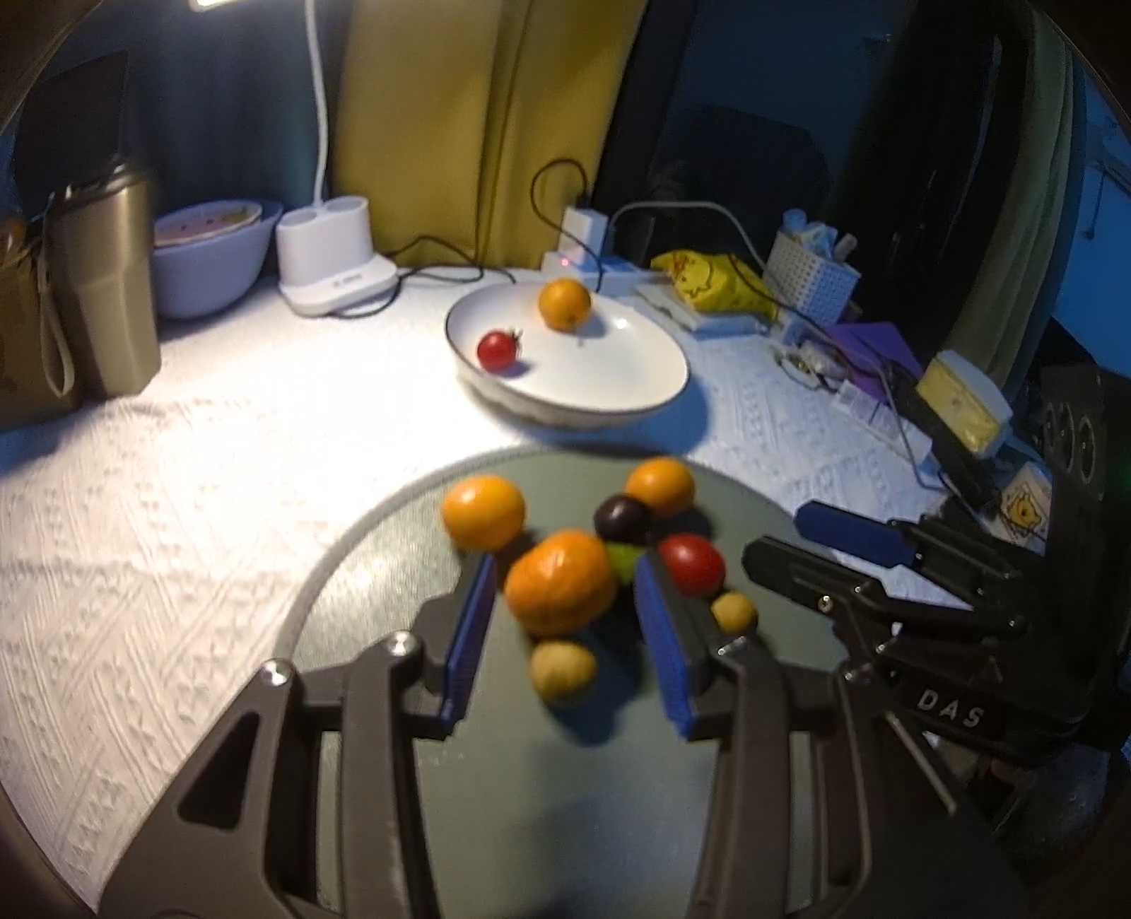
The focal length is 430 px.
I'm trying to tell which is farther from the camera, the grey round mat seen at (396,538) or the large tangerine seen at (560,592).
the grey round mat
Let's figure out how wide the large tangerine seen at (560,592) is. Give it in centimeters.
4.2 cm
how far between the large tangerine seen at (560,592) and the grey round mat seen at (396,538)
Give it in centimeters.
8.6 cm
